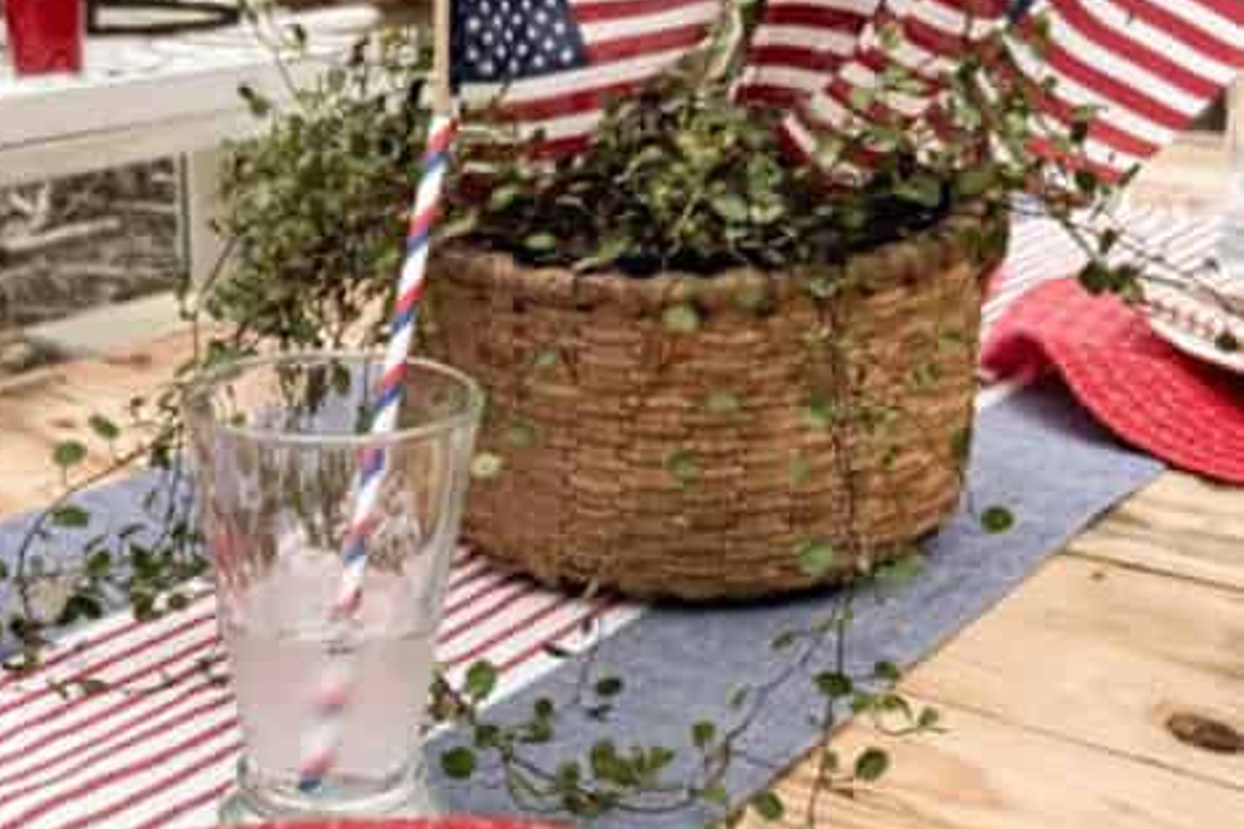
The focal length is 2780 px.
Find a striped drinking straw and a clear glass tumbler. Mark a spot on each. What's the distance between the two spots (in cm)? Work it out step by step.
Striped drinking straw: pixel (394, 370), depth: about 79.3 cm
Clear glass tumbler: pixel (293, 572), depth: about 80.4 cm
Gap across the image: about 6.4 cm
Depth gap = 80.4 - 79.3 = 1.1 cm
Straight-line distance = sqrt(gap across the image^2 + depth gap^2) = sqrt(6.4^2 + 1.1^2) = 6.5 cm
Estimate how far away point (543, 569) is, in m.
1.036
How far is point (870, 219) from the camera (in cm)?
100.1
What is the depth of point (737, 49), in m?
1.027
